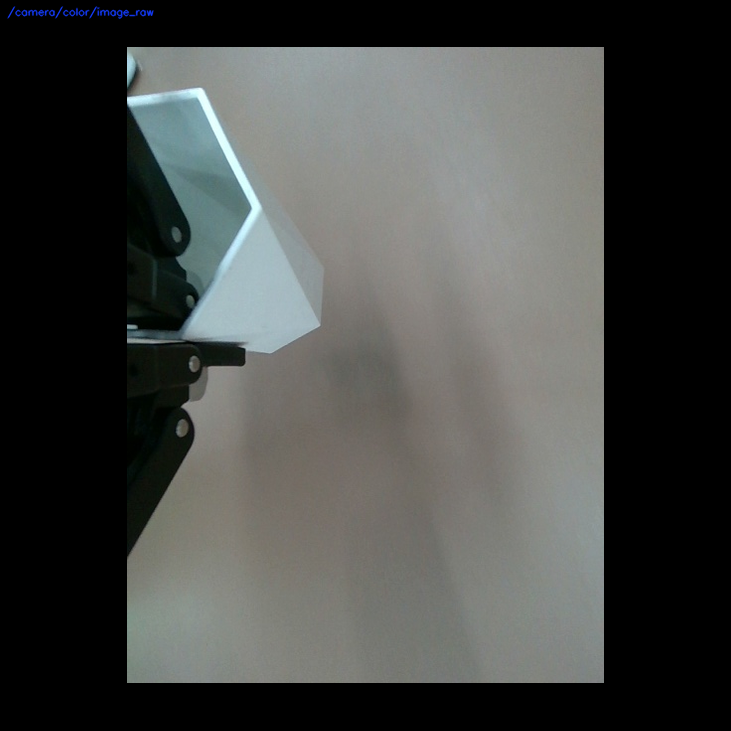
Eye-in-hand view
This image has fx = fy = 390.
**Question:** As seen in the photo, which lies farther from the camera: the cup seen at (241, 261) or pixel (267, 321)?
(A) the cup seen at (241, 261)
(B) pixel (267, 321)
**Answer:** B

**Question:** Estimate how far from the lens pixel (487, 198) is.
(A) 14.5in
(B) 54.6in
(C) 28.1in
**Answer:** A

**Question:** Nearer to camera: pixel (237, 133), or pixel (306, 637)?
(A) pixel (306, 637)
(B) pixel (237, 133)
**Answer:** A

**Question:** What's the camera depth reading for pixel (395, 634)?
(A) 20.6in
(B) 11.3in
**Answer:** B

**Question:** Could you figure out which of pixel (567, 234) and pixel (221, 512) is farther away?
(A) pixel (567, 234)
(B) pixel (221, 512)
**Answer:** B

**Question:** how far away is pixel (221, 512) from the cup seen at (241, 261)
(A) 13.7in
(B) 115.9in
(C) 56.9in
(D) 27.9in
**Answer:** A

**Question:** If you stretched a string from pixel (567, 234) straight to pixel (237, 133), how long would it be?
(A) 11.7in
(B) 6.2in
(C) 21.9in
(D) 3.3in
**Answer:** C

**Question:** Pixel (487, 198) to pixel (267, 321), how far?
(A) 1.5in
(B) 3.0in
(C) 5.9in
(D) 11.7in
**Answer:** D

